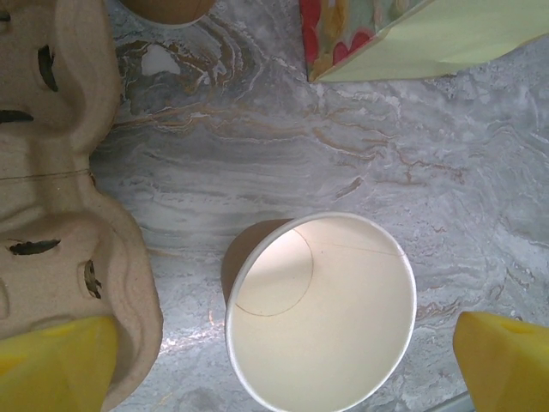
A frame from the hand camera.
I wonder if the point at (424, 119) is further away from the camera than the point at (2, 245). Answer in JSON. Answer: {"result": true}
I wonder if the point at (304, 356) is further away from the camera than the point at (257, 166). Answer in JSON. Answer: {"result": false}
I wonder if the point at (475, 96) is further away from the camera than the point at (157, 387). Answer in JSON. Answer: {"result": true}
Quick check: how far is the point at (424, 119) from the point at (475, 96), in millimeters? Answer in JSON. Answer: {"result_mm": 58}
